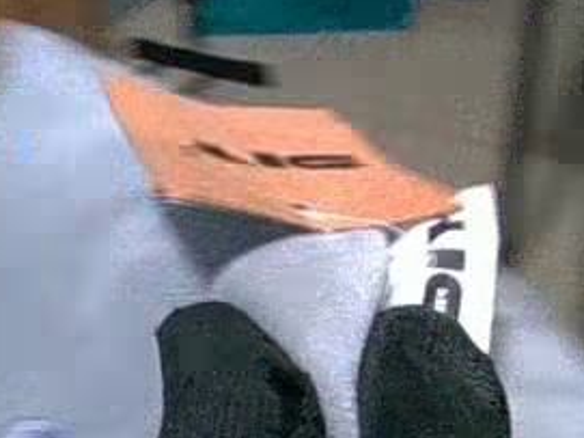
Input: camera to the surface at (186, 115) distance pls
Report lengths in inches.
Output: 5.6 inches
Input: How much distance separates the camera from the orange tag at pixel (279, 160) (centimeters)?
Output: 13.8 centimeters
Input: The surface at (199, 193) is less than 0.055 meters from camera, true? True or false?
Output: False
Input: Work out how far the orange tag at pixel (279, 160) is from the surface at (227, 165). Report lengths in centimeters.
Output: 1.1 centimeters
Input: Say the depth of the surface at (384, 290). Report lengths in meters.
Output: 0.101 meters
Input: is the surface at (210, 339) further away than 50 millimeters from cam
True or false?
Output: True
